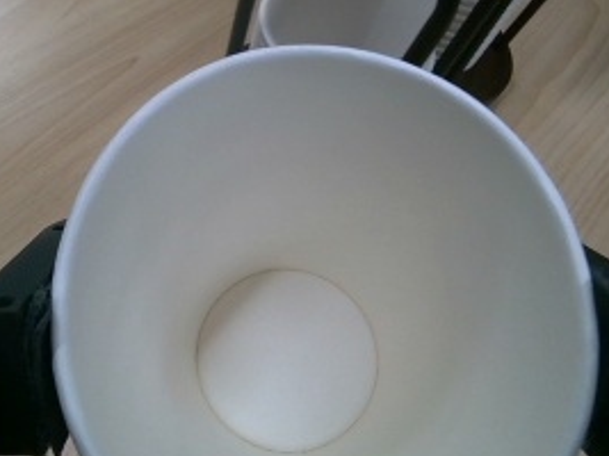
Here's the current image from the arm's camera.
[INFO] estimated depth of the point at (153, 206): 8.3 centimetres
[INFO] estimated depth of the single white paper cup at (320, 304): 13.7 centimetres
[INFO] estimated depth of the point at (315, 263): 13.4 centimetres
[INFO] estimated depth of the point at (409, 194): 9.7 centimetres
